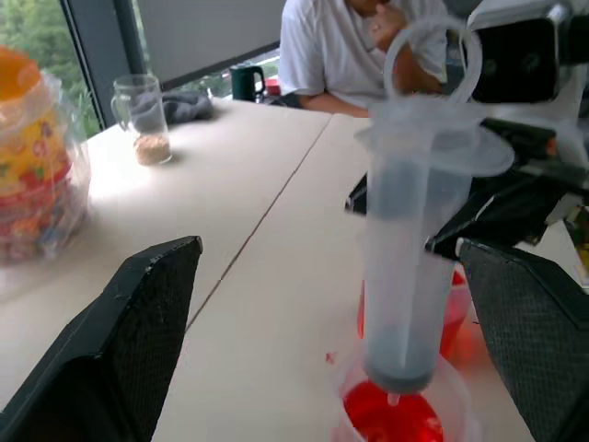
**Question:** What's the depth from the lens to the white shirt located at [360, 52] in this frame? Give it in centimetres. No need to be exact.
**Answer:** ~94 cm

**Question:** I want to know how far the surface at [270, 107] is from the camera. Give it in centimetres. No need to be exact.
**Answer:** ~81 cm

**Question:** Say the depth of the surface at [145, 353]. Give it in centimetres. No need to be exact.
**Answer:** ~7 cm

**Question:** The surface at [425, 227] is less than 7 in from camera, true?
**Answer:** Yes

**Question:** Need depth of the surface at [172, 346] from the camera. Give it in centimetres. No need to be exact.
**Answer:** ~8 cm

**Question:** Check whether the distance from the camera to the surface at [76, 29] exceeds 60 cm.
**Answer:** Yes

